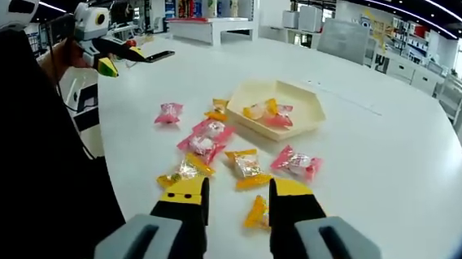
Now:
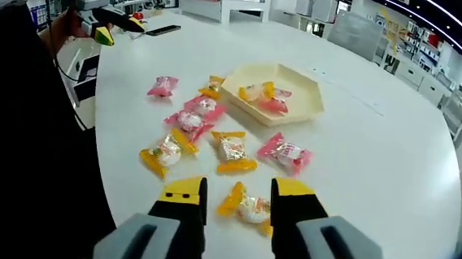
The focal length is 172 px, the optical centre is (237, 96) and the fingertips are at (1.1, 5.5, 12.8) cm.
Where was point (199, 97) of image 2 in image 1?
[206, 121]
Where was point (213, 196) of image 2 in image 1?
[236, 212]
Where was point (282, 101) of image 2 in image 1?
[286, 116]
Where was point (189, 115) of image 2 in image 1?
[200, 139]
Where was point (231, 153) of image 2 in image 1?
[247, 170]
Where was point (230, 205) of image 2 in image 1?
[254, 217]
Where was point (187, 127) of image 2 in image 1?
[200, 151]
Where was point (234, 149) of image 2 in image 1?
[250, 166]
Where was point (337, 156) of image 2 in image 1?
[344, 159]
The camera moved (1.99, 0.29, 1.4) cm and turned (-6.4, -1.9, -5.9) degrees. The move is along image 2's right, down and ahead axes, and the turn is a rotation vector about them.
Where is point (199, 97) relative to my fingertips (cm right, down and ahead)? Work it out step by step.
In image 1: (206, 121)
Lens distortion: small
Without the rotation = (206, 121) rotated by (6.4, 1.9, 5.9) degrees = (211, 99)
Disparity in x = 211 − 199 = 12 px
Pixels from centre = 211 − 237 = -26 px
Depth = (focal length × move right − pixels from centre × move ahead) / disparity = (172 × 1.99 − (-26) × 1.4) / 12 = (342.28 − (-36.4)) / 12 = 378.68 / 12 = 31.6 cm
Right of the camera = (x − centre x) × depth / focal length = (199 − 237) × 31.6 / 172 = -7.0 cm
Down from the camera = (y − centre y) × depth / focal length = (97 − 96) × 31.6 / 172 = 0.2 cm
From the fingertips = (right, down, depth) − fingertips = (-7.0, 0.2, 31.6) − (1.1, 5.5, 12.8) = (-8.1, -5.3, 18.8) cm
Would the fingertips close on that exact spot? no
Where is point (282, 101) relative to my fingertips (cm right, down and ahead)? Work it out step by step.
In image 1: (286, 116)
Lens distortion: small
Without the rotation = (286, 116) rotated by (6.4, 1.9, 5.9) degrees = (290, 102)
Disparity in x = 290 − 282 = 8 px, too small to triangulate
Depth by eye ≈ 30.0 cm
Right of the camera ≈ 8.0 cm
Down from the camera ≈ 0.9 cm
From the fingertips = (right, down, depth) − fingertips = (8.0, 0.9, 30.0) − (1.1, 5.5, 12.8) = (6.9, -4.6, 17.2) cm
Would the fingertips close on that exact spot? no
